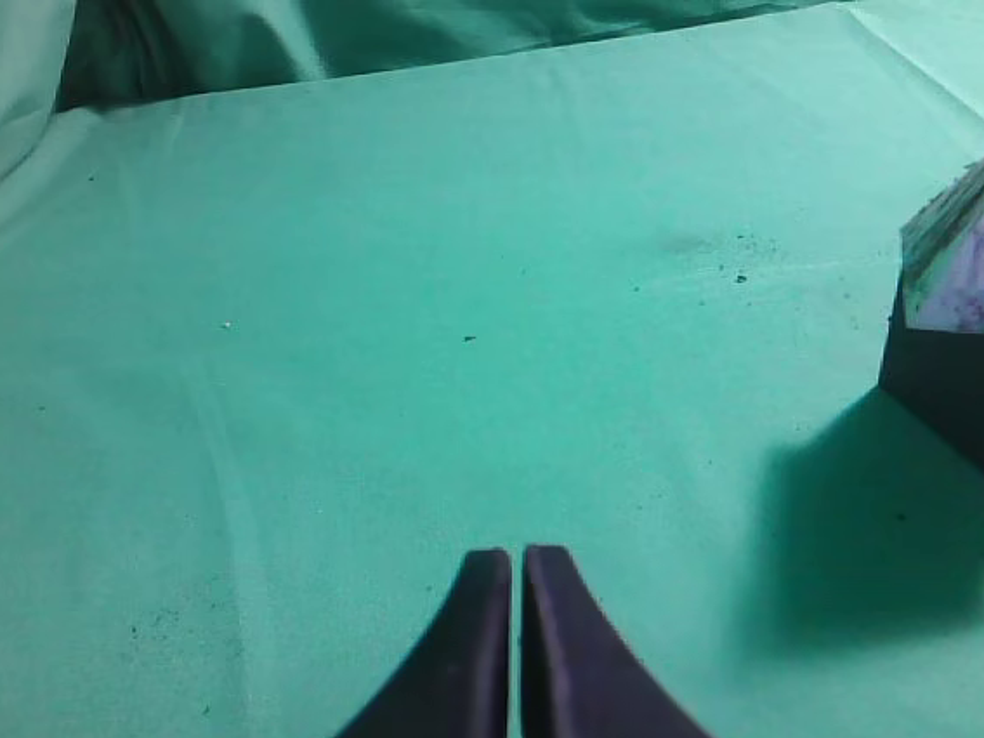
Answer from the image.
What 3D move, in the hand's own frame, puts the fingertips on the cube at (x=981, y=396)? 151 mm to the right, 30 mm down, 159 mm forward
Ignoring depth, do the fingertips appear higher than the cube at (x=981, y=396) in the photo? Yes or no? No
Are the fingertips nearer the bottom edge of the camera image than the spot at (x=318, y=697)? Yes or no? No
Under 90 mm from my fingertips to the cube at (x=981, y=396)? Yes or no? No
